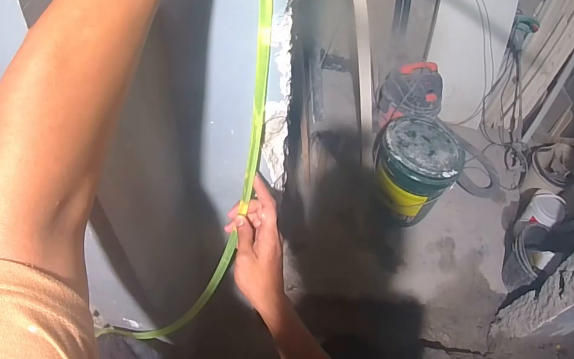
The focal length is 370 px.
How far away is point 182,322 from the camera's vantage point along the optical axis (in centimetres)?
61.6

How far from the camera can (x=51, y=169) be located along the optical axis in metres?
0.170

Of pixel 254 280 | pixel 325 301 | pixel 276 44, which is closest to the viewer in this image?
pixel 276 44

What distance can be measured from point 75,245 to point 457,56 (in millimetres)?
1686

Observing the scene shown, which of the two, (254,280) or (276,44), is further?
(254,280)

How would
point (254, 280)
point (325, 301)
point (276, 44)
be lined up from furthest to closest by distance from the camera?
point (325, 301)
point (254, 280)
point (276, 44)

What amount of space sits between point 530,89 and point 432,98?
0.638 metres

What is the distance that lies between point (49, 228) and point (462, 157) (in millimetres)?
1222

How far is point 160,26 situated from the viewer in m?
0.381

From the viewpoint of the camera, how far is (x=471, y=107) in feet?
5.315

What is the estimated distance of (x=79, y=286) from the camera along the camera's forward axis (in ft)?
0.611

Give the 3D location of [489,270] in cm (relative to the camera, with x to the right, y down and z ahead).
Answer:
(74.9, 34.2, 118.8)

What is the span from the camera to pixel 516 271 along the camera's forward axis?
108.3 centimetres

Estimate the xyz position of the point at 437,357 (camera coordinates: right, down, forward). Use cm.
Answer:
(47.2, 53.7, 96.6)

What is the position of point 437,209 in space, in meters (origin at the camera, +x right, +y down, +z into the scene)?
(0.605, 0.129, 1.399)

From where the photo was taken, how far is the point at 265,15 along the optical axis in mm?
354

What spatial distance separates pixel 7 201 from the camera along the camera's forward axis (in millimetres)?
151

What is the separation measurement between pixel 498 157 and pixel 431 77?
1.812 feet

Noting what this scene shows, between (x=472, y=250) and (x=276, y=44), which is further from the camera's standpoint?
(x=472, y=250)

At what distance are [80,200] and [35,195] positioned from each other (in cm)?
3.9

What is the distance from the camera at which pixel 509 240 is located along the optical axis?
4.122ft

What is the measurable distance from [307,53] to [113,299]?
1.239 metres
